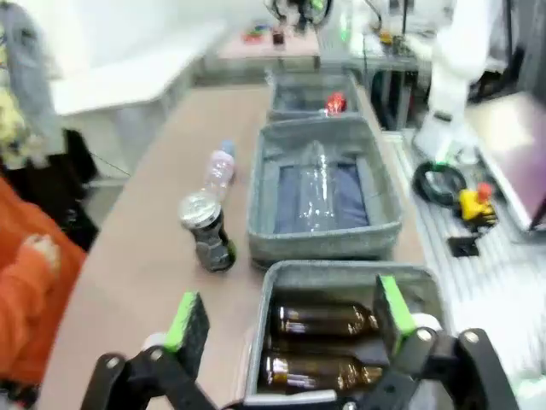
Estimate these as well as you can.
The distance from the camera to the spot at x=432, y=196 is 0.73 meters.
The z-distance from the camera to the spot at x=133, y=117 is 1.87 meters.
Looking through the camera, the spot at x=387, y=81 is about 2.14 meters away.
The depth at the spot at x=210, y=333 is 0.40 meters.
The camera sees the spot at x=135, y=122 at a depth of 1.89 meters.
Measured from the camera, the spot at x=214, y=30 is 2.14 meters away.
